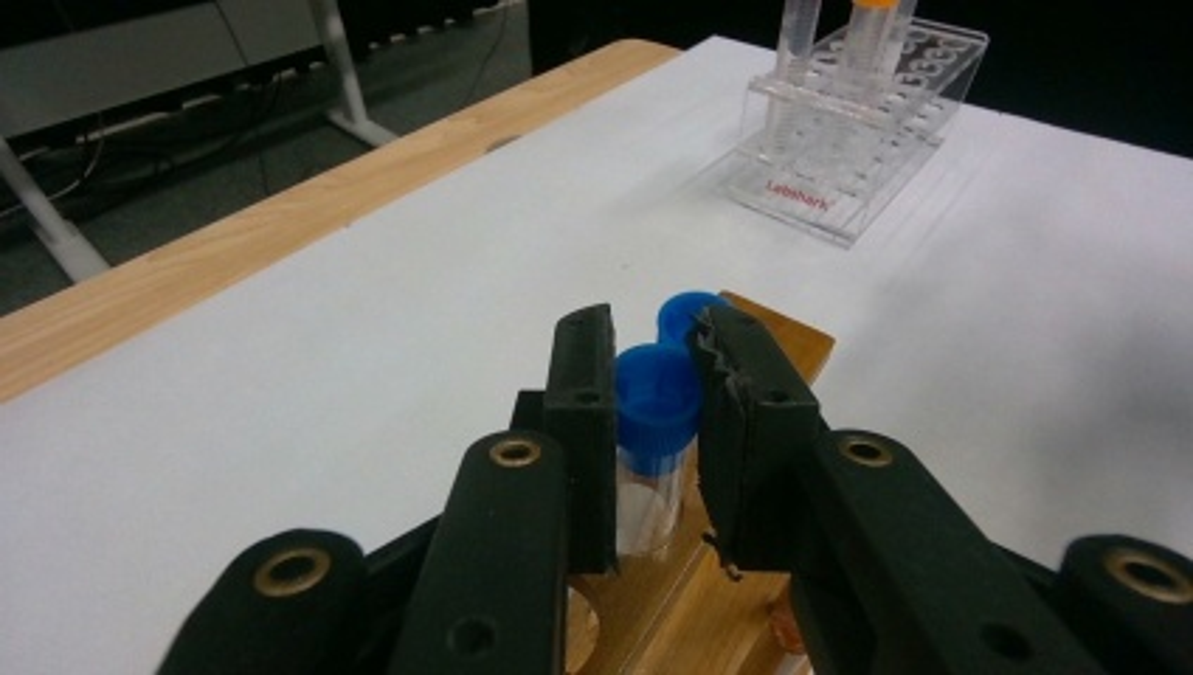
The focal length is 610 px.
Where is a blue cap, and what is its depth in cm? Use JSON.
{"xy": [656, 369], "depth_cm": 9.1}
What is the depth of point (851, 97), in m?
0.316
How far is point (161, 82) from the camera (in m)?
1.366
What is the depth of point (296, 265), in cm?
32.2
